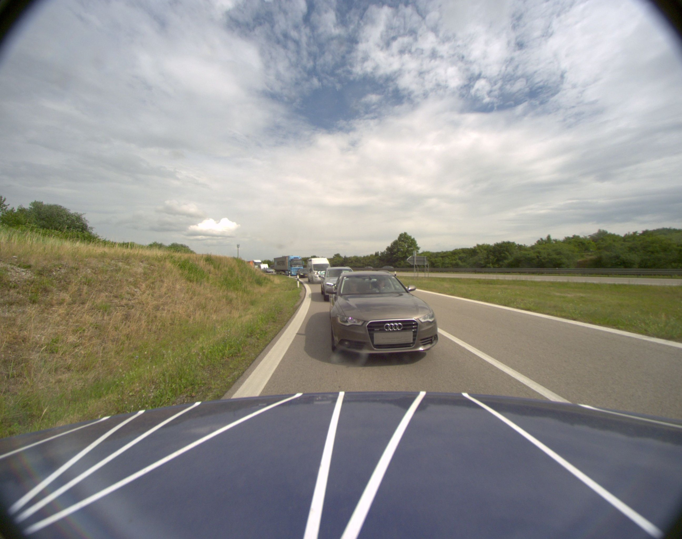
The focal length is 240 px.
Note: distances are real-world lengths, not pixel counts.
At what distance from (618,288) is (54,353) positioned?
27772 mm

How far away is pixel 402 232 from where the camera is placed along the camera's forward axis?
78088 millimetres

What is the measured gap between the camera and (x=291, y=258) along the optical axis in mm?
46257

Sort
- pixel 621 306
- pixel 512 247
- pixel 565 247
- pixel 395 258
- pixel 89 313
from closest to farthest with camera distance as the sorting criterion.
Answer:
pixel 89 313 → pixel 621 306 → pixel 565 247 → pixel 512 247 → pixel 395 258

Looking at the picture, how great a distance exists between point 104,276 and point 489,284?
27282 mm

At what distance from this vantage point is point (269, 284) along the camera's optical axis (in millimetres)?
23703

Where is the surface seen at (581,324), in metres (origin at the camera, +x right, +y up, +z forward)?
(6.27, -1.37, 6.29)

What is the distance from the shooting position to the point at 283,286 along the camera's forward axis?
21.6 meters

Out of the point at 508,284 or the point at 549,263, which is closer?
the point at 508,284

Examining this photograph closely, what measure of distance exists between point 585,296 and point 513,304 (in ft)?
23.6

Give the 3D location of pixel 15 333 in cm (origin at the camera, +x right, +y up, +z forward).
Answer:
(-617, -116, 453)

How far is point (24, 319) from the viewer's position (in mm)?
4927

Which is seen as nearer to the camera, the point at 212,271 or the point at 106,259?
the point at 106,259

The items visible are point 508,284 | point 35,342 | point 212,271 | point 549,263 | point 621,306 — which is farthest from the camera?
point 549,263

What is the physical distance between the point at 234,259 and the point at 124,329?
2354 centimetres

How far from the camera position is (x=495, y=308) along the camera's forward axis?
8982 millimetres

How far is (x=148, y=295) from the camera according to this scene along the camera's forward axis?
8453 millimetres

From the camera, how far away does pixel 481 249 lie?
59.4m

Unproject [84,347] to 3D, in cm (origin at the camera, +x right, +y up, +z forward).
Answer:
(-556, -163, 517)

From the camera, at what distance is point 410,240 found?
75.7 m

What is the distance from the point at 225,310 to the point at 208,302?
91 centimetres

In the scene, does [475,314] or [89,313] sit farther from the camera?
[475,314]

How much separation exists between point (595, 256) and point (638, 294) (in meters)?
37.2
